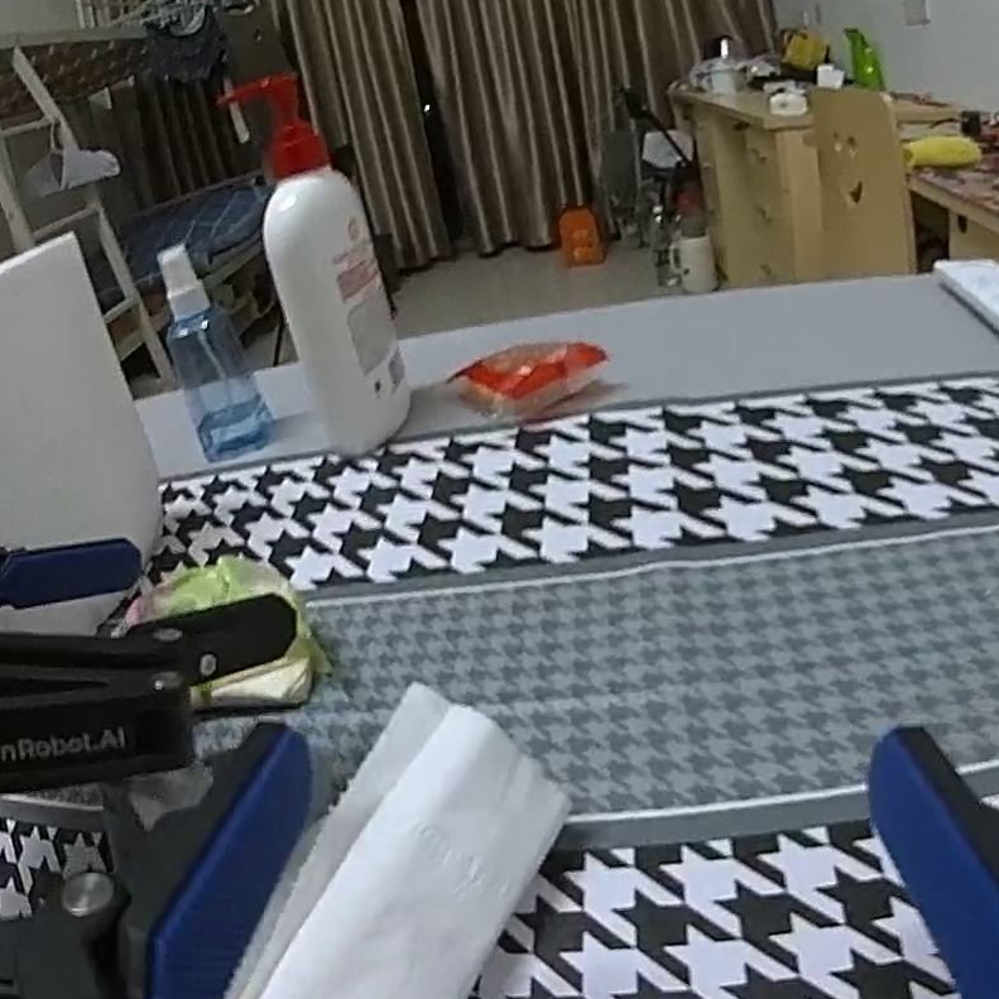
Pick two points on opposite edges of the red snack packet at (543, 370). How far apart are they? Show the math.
Physical size ≈ 7.3 cm
Opposite edges: (470, 405), (594, 346)
Size in the image = √((594 - 470)² + (405 - 346)²) = 137 px
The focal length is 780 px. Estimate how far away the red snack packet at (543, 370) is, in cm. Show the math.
Distance = focal length · physical size / size in the image = 780 · 7.3 / 137 = 41.6 cm
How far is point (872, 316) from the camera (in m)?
0.443
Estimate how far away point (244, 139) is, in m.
2.965
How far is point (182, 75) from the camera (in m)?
2.290
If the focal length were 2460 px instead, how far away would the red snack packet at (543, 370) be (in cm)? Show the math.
Distance = focal length · physical size / size in the image = 2460 · 7.3 / 137 = 131.1 cm
